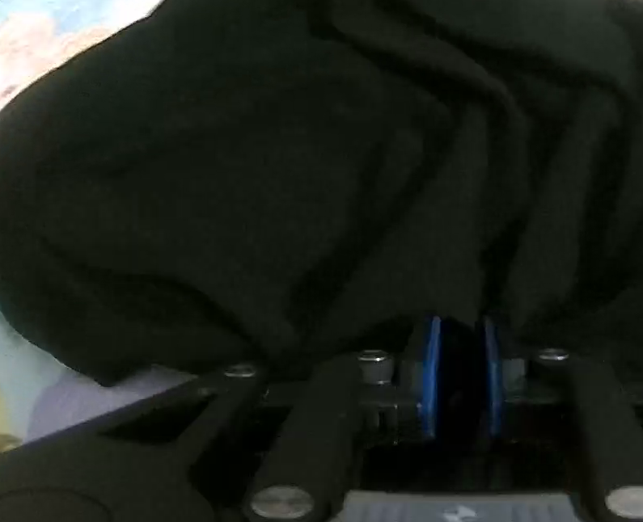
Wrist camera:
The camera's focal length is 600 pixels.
What is the Euclidean distance between pixel (318, 69) and the rumpled black garment at (449, 142)? (in centimetres)
If it isn't there, say not visible.

6.6 cm

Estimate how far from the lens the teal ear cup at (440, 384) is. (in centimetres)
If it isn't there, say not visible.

not visible

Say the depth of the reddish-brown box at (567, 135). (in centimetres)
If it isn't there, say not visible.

not visible

Could you estimate how far pixel (347, 68) is from the camera? (in centimetres)

24.3 cm

Estimate the camera's range to pixel (307, 58). (in centimetres)

24.7 cm

